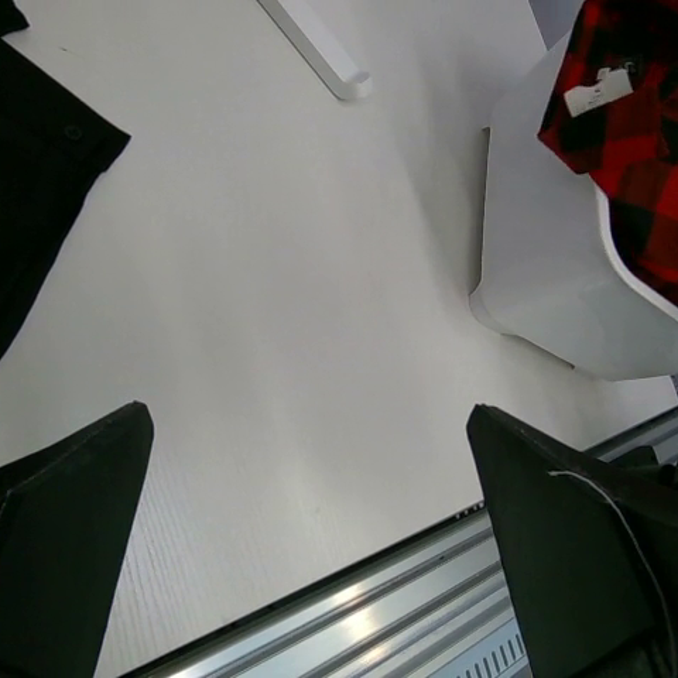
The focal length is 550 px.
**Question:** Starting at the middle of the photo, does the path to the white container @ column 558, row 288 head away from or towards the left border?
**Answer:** Away from.

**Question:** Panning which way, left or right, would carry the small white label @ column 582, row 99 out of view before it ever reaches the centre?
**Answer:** Left.

